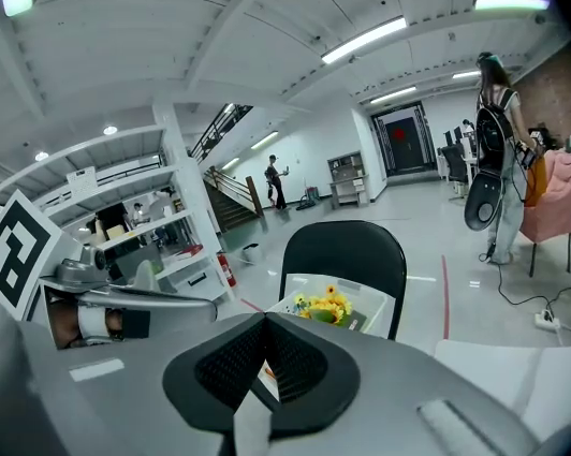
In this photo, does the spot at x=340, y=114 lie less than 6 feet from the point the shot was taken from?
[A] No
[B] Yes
A
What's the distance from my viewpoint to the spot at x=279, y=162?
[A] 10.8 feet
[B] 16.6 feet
B
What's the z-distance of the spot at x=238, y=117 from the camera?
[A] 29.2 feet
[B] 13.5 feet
B
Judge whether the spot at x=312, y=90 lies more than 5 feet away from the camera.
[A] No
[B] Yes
B
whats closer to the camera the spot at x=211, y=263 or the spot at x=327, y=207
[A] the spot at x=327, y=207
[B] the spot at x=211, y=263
B
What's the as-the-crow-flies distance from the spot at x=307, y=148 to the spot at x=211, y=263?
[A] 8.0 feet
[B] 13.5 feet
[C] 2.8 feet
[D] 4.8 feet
B
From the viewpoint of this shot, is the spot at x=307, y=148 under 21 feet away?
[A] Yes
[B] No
A
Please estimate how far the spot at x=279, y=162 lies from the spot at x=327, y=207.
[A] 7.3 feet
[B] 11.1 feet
A
